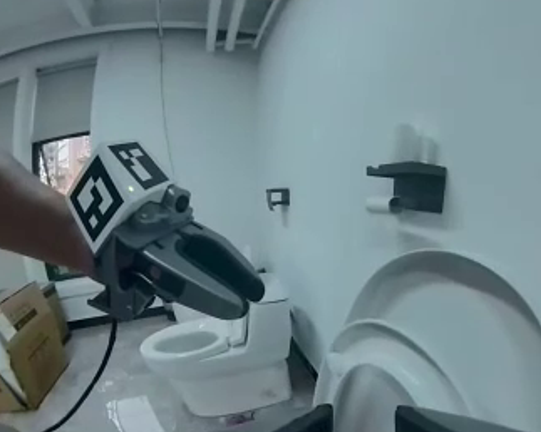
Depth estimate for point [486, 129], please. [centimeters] 37.1 cm
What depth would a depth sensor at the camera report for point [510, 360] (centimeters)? 14.6 cm
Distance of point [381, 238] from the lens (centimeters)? 69.8 cm
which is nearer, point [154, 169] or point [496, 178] point [154, 169]
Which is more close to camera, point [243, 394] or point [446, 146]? point [446, 146]
